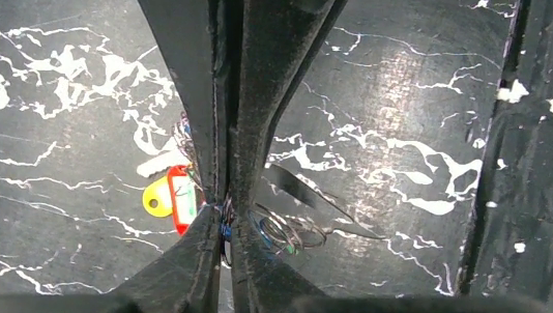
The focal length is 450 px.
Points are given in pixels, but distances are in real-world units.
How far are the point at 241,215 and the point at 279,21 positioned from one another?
2.58 inches

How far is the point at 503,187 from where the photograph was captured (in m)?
0.29

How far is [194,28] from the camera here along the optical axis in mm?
87

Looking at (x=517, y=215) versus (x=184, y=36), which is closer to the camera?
(x=184, y=36)

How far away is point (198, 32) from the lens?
0.09 metres

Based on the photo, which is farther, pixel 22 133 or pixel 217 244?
pixel 22 133

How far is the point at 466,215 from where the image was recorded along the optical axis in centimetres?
28.4

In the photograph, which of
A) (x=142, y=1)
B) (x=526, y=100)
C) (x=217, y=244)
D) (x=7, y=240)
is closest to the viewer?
(x=142, y=1)

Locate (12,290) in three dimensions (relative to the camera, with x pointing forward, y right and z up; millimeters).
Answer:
(271, -171, -87)

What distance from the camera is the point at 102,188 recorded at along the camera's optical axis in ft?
0.92

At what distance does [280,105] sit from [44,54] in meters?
0.25

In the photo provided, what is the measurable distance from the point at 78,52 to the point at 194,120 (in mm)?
223

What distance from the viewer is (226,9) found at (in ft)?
0.28

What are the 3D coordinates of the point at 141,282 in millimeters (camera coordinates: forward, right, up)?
(82, -26, -24)

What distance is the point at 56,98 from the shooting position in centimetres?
28.5

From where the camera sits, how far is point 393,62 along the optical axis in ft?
0.96

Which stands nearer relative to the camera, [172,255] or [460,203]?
[172,255]

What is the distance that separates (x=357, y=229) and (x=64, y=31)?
0.762 feet

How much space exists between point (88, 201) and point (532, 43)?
30.1cm

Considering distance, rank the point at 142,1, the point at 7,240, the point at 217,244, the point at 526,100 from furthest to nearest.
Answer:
the point at 526,100 → the point at 7,240 → the point at 217,244 → the point at 142,1

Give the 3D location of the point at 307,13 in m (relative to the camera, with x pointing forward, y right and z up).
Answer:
(0.080, 0.005, 0.025)

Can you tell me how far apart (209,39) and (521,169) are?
262mm

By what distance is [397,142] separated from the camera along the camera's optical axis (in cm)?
28.8
